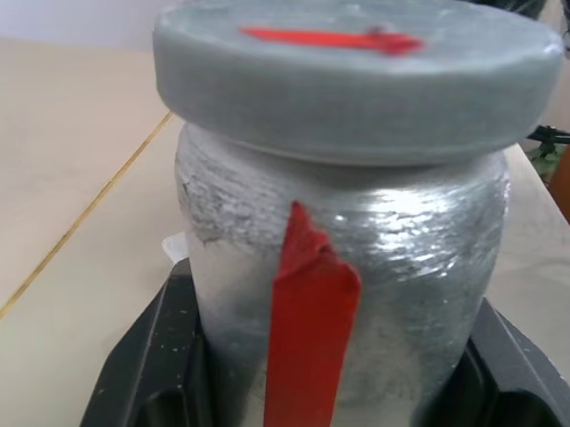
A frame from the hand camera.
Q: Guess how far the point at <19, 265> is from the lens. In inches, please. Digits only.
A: 11.4
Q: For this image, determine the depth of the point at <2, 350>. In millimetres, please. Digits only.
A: 236
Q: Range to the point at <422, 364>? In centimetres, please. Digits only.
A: 6.0
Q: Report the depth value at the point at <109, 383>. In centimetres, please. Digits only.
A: 5.9
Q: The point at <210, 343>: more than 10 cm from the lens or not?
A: no
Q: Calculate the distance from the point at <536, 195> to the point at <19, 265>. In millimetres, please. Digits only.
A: 409
